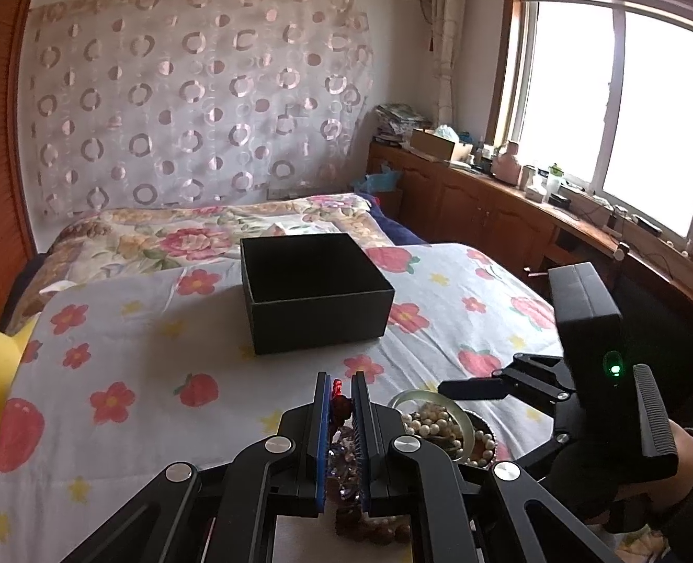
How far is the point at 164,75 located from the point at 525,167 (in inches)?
82.36

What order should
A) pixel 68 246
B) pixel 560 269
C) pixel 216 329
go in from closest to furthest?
1. pixel 560 269
2. pixel 216 329
3. pixel 68 246

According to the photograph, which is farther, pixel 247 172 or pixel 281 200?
pixel 281 200

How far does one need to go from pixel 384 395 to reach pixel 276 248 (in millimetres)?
196

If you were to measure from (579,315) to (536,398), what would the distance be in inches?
4.60

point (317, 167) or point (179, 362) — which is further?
point (317, 167)

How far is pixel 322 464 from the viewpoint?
73 millimetres

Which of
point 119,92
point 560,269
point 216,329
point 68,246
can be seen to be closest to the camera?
point 560,269

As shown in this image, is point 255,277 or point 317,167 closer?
point 255,277

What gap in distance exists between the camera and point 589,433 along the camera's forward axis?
0.351ft

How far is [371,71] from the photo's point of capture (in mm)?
1920

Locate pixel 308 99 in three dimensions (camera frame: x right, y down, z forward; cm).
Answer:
(-24.3, -119.5, 185.4)

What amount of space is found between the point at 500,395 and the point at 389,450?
0.554ft

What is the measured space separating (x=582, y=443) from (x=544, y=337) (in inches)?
10.69

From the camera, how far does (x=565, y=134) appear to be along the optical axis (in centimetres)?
143.8

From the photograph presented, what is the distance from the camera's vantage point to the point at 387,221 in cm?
133.2

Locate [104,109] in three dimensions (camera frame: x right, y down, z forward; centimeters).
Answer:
(-139.2, -103.5, 127.6)

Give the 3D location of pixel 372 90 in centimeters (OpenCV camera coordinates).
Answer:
(19.0, -137.2, 201.6)

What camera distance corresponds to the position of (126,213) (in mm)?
1100

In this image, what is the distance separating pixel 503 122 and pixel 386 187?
921 mm

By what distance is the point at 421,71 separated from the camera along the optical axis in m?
2.026

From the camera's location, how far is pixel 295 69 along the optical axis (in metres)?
1.711

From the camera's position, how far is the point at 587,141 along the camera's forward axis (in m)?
1.315
